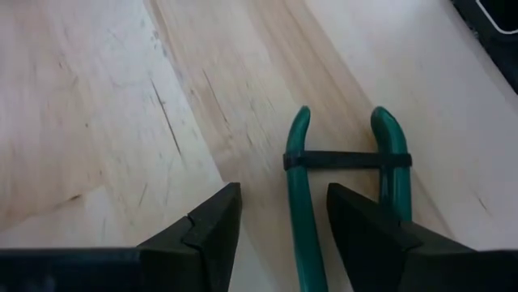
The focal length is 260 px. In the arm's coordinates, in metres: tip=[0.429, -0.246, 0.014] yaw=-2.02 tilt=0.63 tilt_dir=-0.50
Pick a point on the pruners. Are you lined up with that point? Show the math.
Pruners: pixel (300, 195)
Going straight down, the gripper lands at: (285, 193)
Error right in the picture ≈ 0.004 m
Error up in the picture ≈ -0.001 m
Picture right, in the arm's axes = (cos(yaw), sin(yaw)) = (cos(-2.02), sin(-2.02)) = (-0.434, -0.901)
Picture up, in the arm's axes = (-sin(yaw), cos(yaw)) = (0.901, -0.434)
Move = error right × picture right + error up × picture up = 0.004 × (-0.434, -0.901) + (-0.001) × (0.901, -0.434) = (-0.003, -0.003) m
New position = tip + move = (0.429, -0.246) + (-0.003, -0.003) = (0.426, -0.249) m
Distance to move = √((-0.003)² + (-0.003)²) = 0.004 m
Lined up (within 0.02 m)? 0.004 < 0.02, so yes
